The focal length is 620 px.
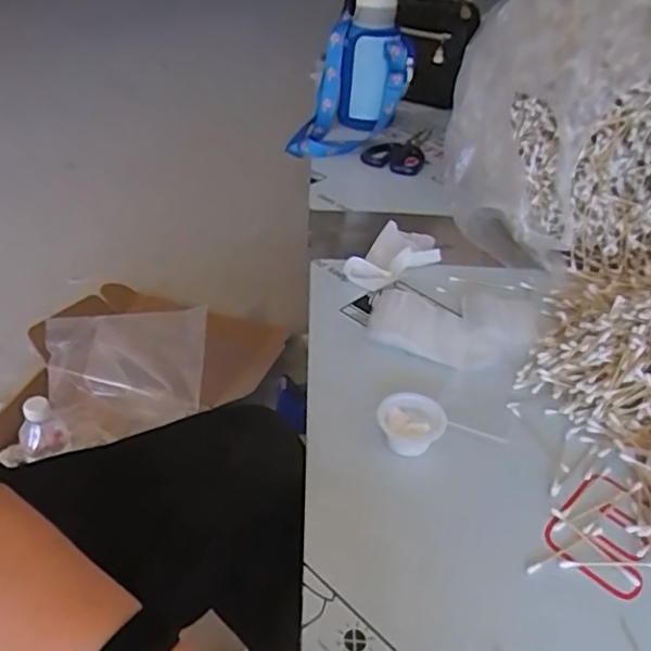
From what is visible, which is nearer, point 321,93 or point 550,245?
point 550,245

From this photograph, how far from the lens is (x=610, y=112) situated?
666 mm

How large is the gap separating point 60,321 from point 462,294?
746mm

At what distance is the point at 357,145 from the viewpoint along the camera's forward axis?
97.1 cm

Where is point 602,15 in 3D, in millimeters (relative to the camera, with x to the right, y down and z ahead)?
(280, -313, 630)

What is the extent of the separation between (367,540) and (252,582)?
8.8cm

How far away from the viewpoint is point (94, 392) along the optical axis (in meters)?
1.072

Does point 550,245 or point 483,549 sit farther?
point 550,245

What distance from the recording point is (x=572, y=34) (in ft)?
2.243

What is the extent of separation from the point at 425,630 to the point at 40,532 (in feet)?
0.809

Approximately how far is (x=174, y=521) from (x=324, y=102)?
0.769m

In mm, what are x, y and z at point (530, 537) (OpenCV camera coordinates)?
(148, 153, 450)

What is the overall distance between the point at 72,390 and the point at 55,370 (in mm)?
43

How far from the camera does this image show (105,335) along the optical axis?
106.6 centimetres

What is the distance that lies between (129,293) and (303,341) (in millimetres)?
394

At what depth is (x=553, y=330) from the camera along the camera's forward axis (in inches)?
24.49

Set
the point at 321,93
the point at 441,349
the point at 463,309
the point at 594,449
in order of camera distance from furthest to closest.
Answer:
the point at 321,93
the point at 463,309
the point at 441,349
the point at 594,449

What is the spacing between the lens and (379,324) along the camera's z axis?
0.606 metres

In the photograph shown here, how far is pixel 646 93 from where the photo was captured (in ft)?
2.145

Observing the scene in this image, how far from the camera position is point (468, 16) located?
1047 millimetres

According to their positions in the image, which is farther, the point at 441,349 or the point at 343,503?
the point at 441,349

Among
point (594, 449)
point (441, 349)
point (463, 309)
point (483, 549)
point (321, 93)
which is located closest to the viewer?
point (483, 549)

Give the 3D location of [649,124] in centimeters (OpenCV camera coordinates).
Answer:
(34.1, -21.2, 65.6)
